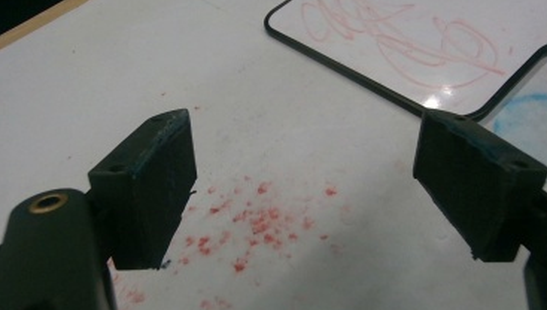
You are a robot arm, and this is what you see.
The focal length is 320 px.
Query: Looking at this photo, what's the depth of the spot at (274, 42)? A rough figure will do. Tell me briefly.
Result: The spot at (274, 42) is at a depth of 219mm.
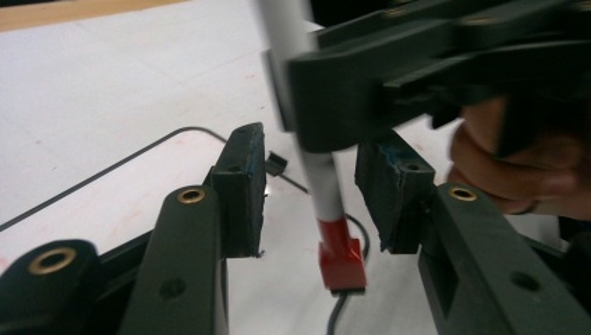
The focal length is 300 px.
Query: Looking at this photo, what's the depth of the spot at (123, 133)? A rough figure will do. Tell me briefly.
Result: The spot at (123, 133) is at a depth of 219mm.
